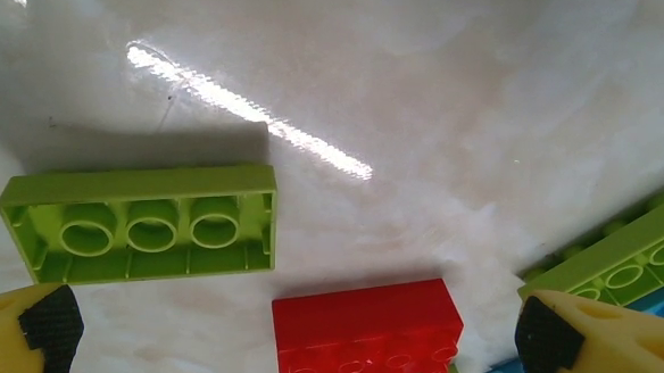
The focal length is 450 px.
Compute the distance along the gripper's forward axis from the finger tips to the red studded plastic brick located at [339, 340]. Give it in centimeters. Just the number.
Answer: 3.5
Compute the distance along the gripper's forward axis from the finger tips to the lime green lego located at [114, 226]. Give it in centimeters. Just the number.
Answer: 2.4
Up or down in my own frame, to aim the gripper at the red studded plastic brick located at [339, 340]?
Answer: down
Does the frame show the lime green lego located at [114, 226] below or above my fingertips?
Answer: above
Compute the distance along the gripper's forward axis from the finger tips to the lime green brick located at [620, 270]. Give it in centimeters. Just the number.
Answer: 5.1
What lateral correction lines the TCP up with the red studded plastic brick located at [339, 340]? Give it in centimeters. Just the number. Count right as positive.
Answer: 1.4
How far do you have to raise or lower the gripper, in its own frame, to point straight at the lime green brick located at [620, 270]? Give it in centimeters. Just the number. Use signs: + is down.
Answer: 3.5
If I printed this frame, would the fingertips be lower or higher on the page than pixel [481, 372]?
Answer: higher
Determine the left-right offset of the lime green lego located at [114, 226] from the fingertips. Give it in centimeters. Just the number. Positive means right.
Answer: -4.7
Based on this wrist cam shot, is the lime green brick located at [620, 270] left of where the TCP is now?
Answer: no
